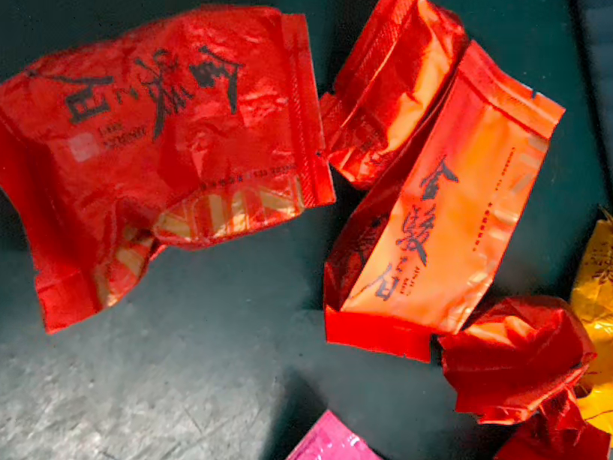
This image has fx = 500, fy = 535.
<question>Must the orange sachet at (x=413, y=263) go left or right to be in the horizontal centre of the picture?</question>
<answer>left</answer>
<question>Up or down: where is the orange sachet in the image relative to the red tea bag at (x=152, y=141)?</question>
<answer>down</answer>
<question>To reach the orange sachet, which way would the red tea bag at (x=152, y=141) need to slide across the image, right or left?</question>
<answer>right</answer>
